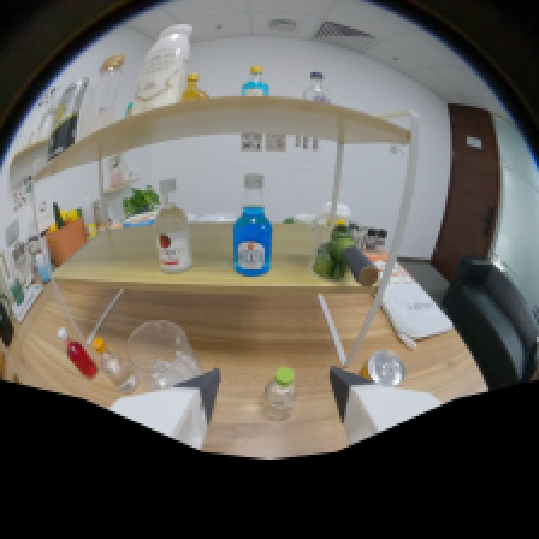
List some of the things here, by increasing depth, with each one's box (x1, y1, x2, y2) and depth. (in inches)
- small jar with green lid: [262, 366, 296, 421]; 7.3 in
- silver can: [361, 351, 407, 387]; 7.3 in
- clear glass liquor bottle: [154, 180, 192, 274]; 7.4 in
- blue liquor bottle: [233, 173, 272, 277]; 7.5 in
- clear bottle with orange cap: [94, 337, 137, 395]; 7.9 in
- clear glass ice bucket: [128, 320, 202, 392]; 8.1 in
- wooden two-tier shelf: [34, 96, 419, 363]; 9.4 in

